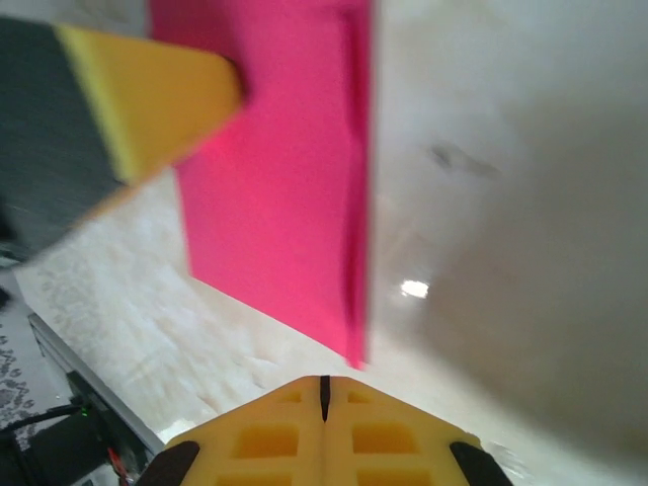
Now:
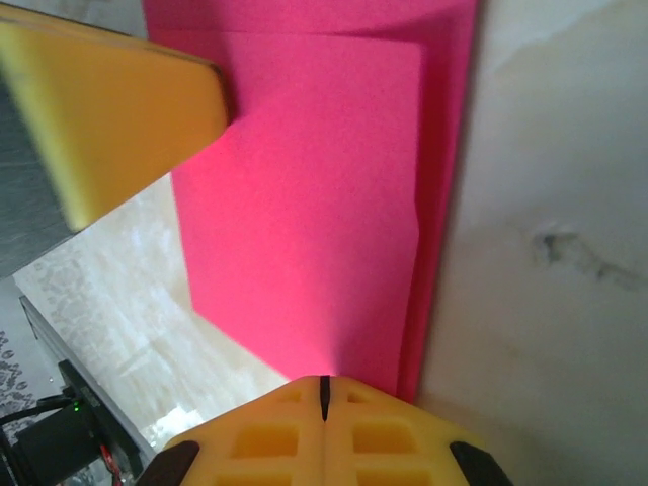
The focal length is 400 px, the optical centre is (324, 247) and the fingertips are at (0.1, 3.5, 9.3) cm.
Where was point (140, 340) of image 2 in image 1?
[147, 325]
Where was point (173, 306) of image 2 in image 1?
[178, 281]
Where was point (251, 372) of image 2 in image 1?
[245, 324]
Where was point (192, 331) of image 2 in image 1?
[195, 301]
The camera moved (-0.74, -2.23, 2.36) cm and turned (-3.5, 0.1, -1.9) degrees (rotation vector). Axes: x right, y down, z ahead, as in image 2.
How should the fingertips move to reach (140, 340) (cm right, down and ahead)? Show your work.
Same point in image 1: (147, 325)
Lens distortion: small
Corrected for the turn = (147, 325) rotated by (3.5, -0.1, 1.9) degrees = (146, 294)
Parallax in y = 294 - 340 = -46 px
Pixels from centre = 294 - 247 = 47 px
Depth = (focal length * move down - pixels from centre * move ahead) / parallax = (400 * (-2.23) - 47 * 2.36) / (-46) = (-892 - 110.92) / (-46) = -1002.92 / (-46) = 21.8 cm
Right of the camera = (x - centre x) * depth / focal length = (140 - 324) * 21.8 / 400 = -10.0 cm
Down from the camera = (y - centre y) * depth / focal length = (340 - 247) * 21.8 / 400 = 5.1 cm
From the fingertips = (right, down, depth) - fingertips = (-10.0, 5.1, 21.8) - (0.1, 3.5, 9.3) = (-10.1, 1.6, 12.5) cm
Between the fingers? no
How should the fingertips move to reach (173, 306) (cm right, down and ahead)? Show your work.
Same point in image 1: (178, 281)
Lens distortion: small
Corrected for the turn = (178, 281) rotated by (3.5, -0.1, 1.9) degrees = (177, 252)
Parallax in y = 252 - 306 = -54 px
Pixels from centre = 252 - 247 = 5 px
Depth = (focal length * move down - pixels from centre * move ahead) / parallax = (400 * (-2.23) - 5 * 2.36) / (-54) = (-892 - 11.8) / (-54) = -903.8 / (-54) = 16.7 cm
Right of the camera = (x - centre x) * depth / focal length = (173 - 324) * 16.7 / 400 = -6.3 cm
Down from the camera = (y - centre y) * depth / focal length = (306 - 247) * 16.7 / 400 = 2.5 cm
From the fingertips = (right, down, depth) - fingertips = (-6.3, 2.5, 16.7) - (0.1, 3.5, 9.3) = (-6.4, -1.0, 7.4) cm
Between the fingers? no
